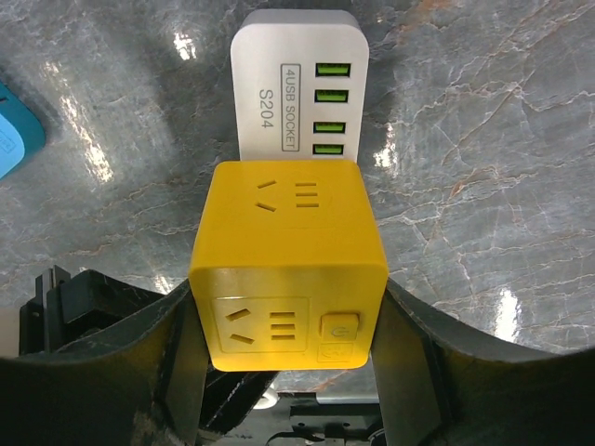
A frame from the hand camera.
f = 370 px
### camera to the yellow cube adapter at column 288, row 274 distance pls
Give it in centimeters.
10.7 cm from the camera.

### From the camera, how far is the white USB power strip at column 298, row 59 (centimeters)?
It's about 12.9 cm away.

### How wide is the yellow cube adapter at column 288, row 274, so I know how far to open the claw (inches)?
Maybe 2.3 in.

